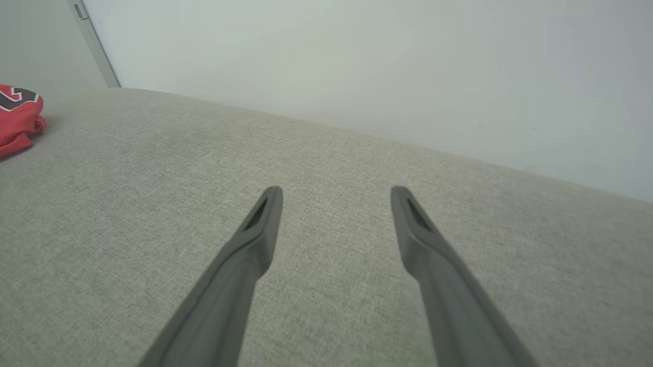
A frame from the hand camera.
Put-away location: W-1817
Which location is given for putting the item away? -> Location W-1817
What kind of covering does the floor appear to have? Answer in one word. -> Carpet
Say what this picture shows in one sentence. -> An open, empty gripper points across a bare, speckled grey-beige surface toward a pale wall, with some red fabric at the left edge.
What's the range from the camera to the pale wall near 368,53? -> The depth at the pale wall near 368,53 is 418 mm.
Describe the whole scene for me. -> Two dark grey gripper fingers reach in from the bottom edge, held apart with nothing between them. Beyond them is a mostly empty, speckled grey-beige surface that runs back to a plain pale wall. A piece of red fabric with a black and white design is partly visible at the left edge.
